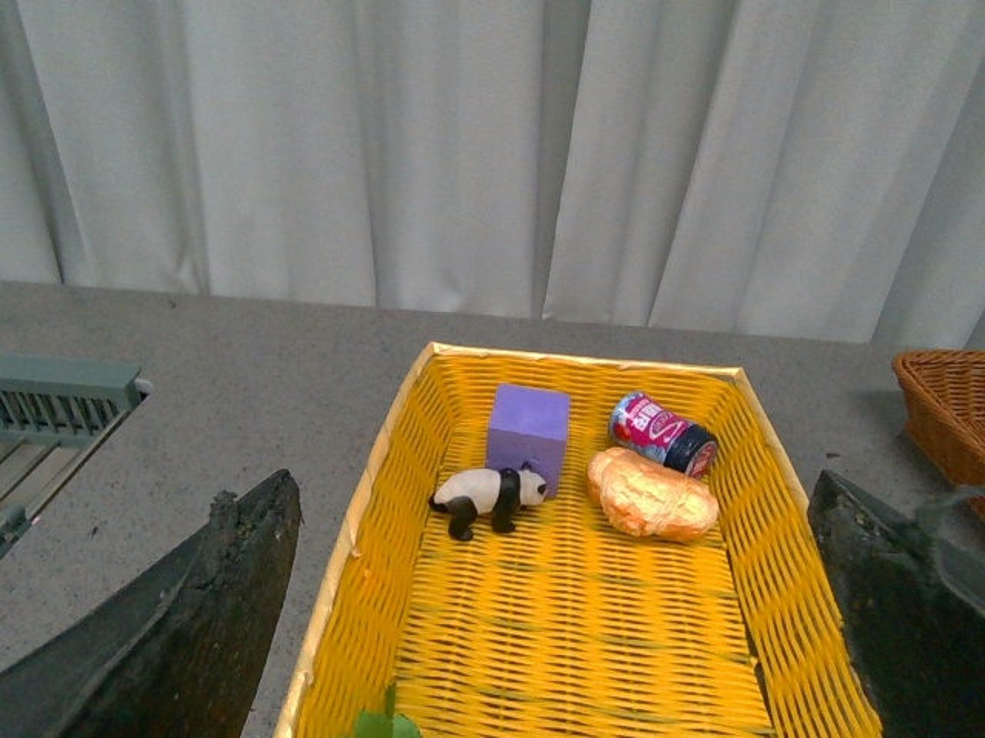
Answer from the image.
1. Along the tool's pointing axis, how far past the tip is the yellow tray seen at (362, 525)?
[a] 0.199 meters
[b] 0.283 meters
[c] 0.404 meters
[a]
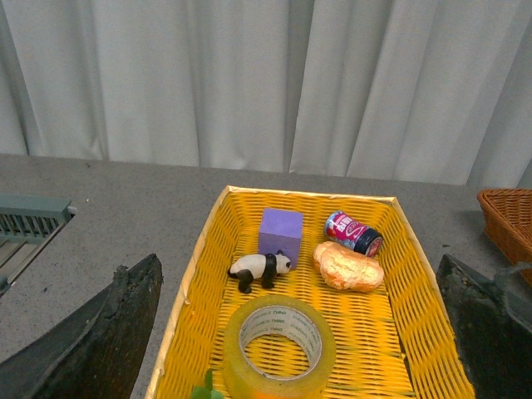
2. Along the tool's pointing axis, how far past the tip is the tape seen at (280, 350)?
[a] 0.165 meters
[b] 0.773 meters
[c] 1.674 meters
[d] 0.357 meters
[a]
